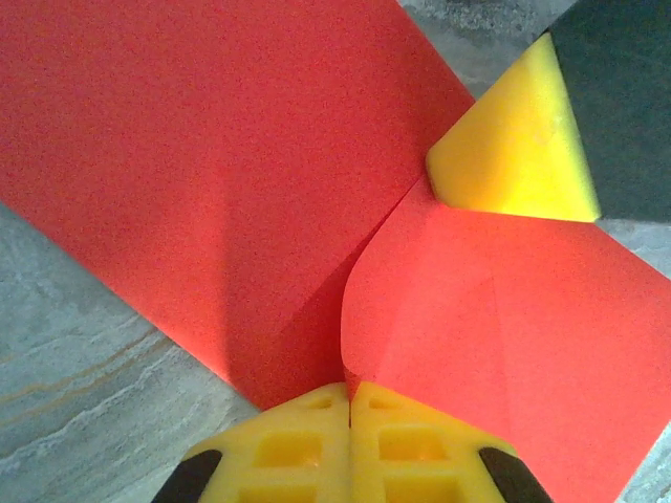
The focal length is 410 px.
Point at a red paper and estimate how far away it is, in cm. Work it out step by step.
Position in the image: (215, 152)
Edge pixels: (6, 203), (395, 203)
Apparent size = 395 − 6 = 389 px
Actual size ≈ 7.9 cm
Distance = focal length × actual size / apparent size = 410 × 7.9 / 389 = 8.3 cm
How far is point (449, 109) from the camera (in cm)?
11.2
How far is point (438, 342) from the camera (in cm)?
10.4
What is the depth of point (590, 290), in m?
0.13
